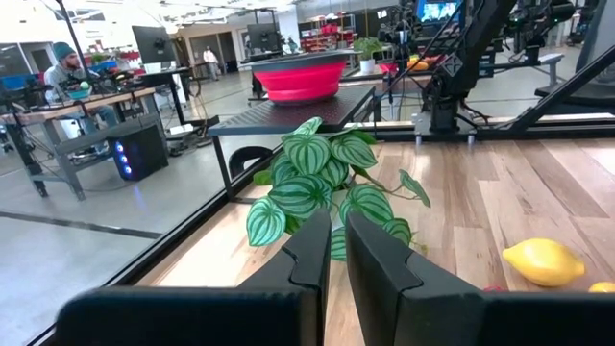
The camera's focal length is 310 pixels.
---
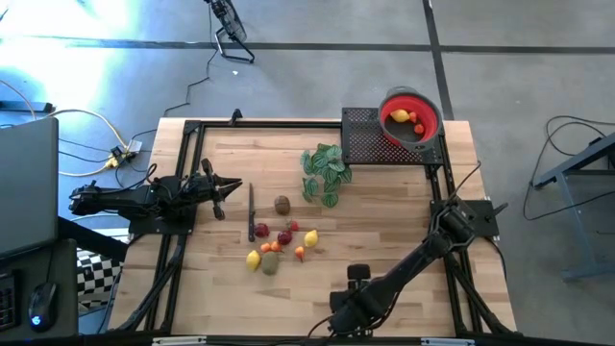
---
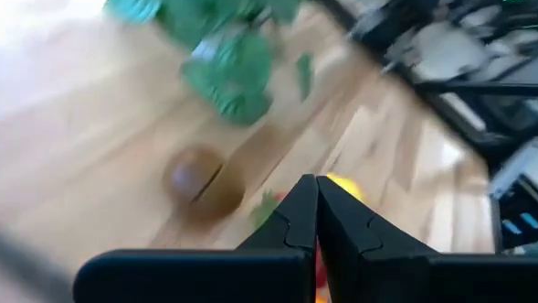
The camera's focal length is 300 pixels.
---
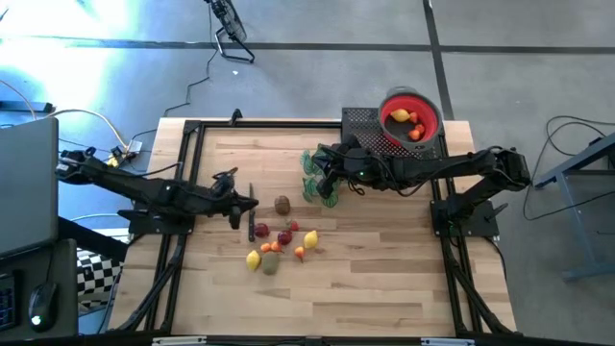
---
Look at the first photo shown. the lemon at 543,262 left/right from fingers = right: 21 centimeters
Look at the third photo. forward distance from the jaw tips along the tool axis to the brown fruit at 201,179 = 10 centimeters
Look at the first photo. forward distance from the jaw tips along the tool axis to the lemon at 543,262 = 14 centimeters
